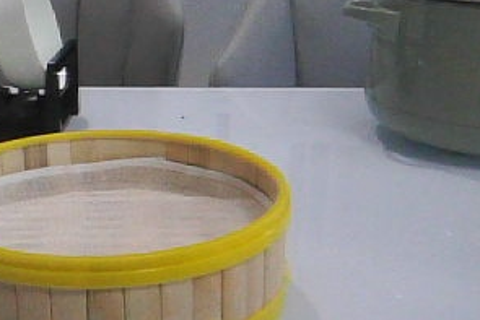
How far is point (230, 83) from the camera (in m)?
1.02
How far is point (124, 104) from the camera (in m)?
0.91
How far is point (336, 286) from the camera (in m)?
0.50
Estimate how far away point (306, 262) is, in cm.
53.5
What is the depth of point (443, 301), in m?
0.49
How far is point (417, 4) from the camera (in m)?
0.69
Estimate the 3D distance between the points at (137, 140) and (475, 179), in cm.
30.7
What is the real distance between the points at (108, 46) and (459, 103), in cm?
98.8
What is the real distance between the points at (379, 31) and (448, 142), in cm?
11.6
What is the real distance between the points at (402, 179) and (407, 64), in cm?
10.2
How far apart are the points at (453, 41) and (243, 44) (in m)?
0.41
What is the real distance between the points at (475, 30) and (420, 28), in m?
0.05
